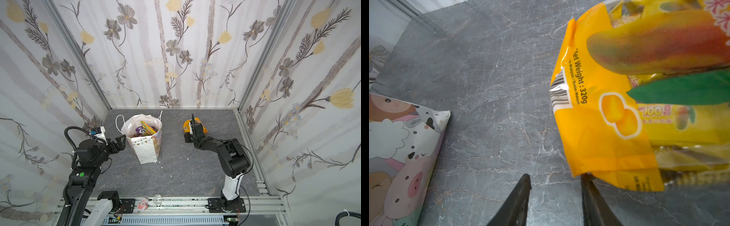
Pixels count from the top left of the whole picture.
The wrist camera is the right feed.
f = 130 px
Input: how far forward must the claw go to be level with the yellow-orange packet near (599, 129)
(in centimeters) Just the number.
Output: 1.3
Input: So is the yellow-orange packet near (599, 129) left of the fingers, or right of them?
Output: right
